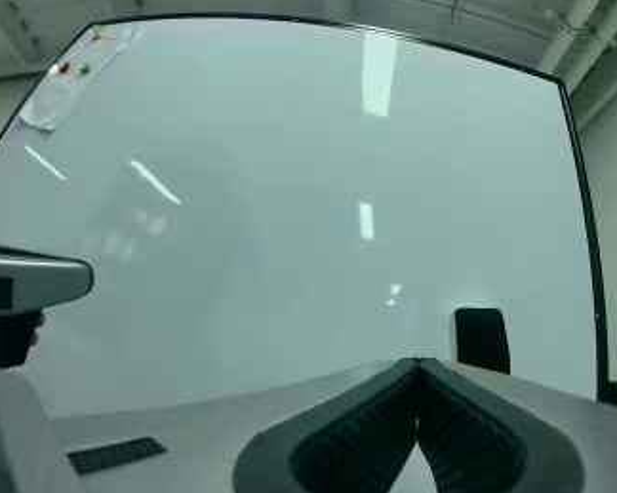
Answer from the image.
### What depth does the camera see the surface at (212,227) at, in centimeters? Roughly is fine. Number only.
37

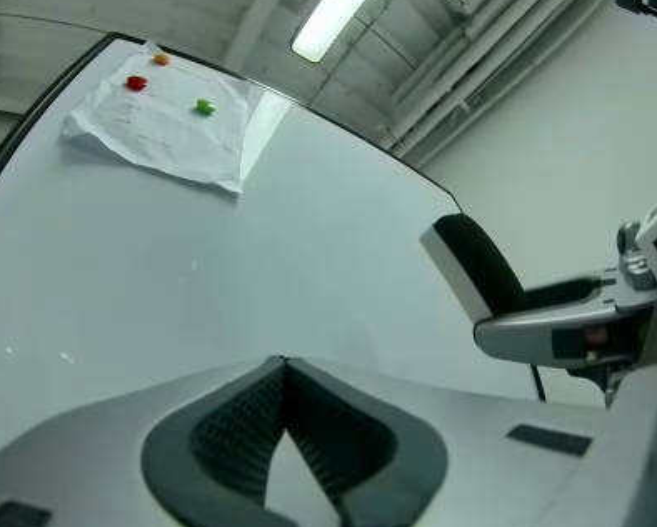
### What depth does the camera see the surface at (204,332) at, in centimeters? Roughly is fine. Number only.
17

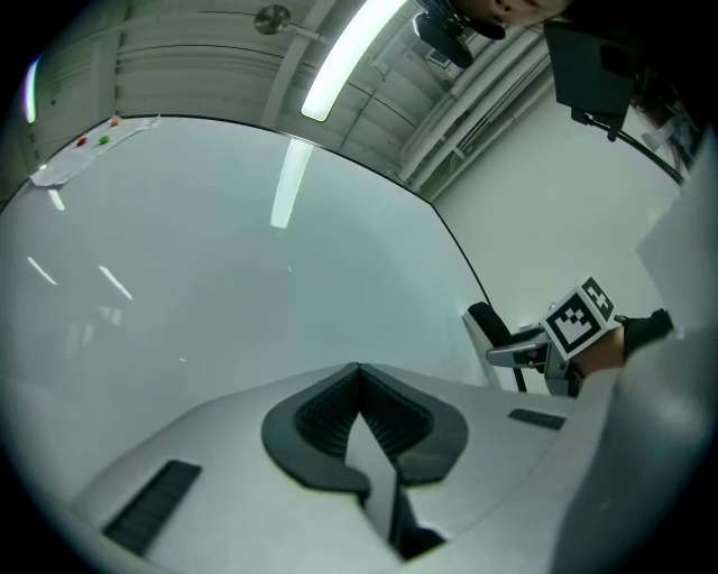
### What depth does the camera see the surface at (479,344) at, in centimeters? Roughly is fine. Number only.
30

